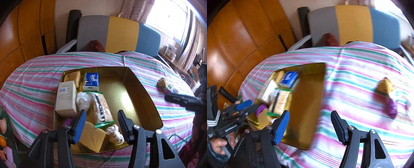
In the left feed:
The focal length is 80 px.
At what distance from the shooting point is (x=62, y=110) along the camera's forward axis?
0.177 m

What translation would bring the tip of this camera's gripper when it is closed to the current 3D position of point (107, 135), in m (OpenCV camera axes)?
(0.015, 0.087, 0.058)

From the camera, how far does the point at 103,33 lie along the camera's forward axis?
77.9cm

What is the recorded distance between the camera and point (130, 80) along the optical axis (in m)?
0.321

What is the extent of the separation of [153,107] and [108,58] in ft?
1.284

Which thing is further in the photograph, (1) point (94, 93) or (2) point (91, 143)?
(1) point (94, 93)

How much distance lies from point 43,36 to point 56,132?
1221 millimetres

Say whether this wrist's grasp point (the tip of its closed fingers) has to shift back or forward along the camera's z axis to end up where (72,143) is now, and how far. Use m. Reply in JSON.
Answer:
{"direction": "back", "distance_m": 0.069}

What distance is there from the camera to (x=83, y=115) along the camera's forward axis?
107 mm

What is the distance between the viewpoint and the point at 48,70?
36.1 centimetres

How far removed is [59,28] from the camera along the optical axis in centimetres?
87.9

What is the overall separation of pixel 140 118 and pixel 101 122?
140 millimetres

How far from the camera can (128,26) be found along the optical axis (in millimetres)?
693

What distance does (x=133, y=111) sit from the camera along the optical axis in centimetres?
24.5

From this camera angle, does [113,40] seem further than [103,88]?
Yes

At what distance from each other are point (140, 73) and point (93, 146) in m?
0.414

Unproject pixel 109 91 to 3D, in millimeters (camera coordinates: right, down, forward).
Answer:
(30, 3, 296)

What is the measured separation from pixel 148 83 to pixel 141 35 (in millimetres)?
799

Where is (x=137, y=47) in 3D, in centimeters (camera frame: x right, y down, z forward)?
(45.4, -55.2, 83.8)

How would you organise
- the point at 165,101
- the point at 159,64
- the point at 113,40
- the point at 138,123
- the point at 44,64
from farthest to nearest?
1. the point at 113,40
2. the point at 159,64
3. the point at 44,64
4. the point at 165,101
5. the point at 138,123

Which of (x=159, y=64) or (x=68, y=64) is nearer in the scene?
(x=68, y=64)

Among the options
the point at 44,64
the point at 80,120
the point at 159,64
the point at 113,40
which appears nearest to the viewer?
the point at 80,120

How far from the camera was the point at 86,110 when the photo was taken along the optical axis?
20.8 cm

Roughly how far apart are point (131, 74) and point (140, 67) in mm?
215

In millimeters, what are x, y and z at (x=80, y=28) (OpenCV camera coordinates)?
(-264, -773, 742)

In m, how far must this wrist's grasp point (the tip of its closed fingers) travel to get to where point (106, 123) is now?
0.074

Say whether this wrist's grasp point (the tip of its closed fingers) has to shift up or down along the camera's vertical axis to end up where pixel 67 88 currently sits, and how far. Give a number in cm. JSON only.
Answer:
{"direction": "up", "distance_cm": 4.0}
